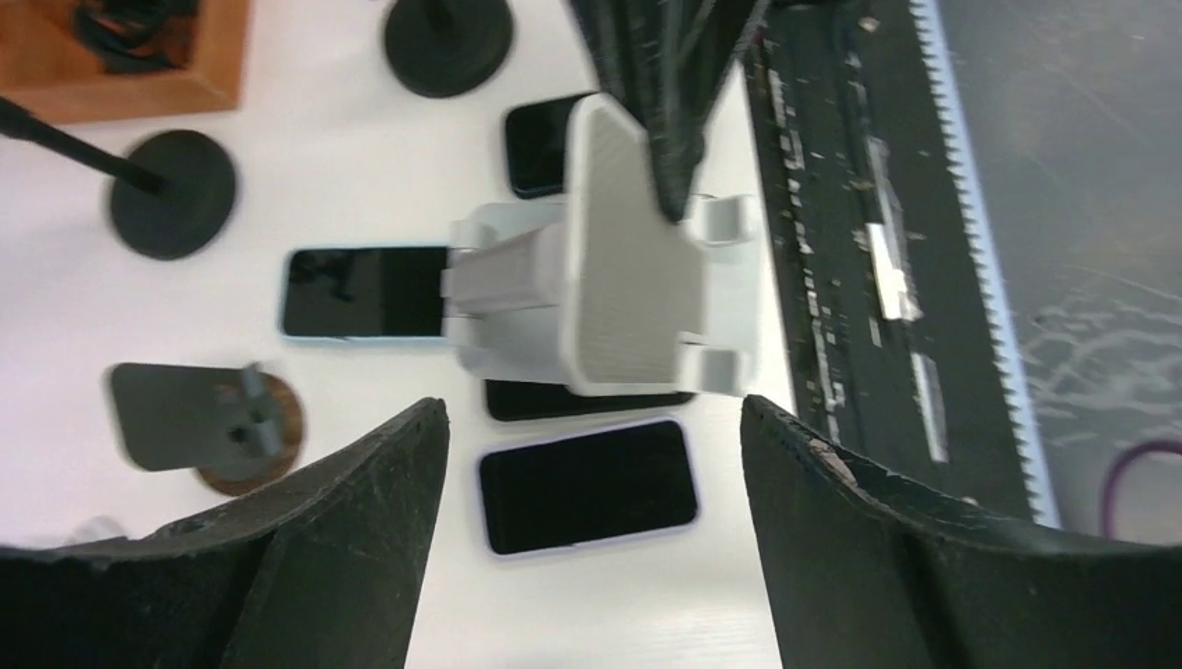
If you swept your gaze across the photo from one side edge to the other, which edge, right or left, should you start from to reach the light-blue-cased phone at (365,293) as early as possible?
left

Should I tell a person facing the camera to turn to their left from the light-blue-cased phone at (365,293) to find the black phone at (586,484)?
yes

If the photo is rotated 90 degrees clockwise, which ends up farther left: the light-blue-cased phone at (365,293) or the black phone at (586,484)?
the black phone

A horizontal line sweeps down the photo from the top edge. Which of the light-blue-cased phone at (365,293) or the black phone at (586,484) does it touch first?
the light-blue-cased phone

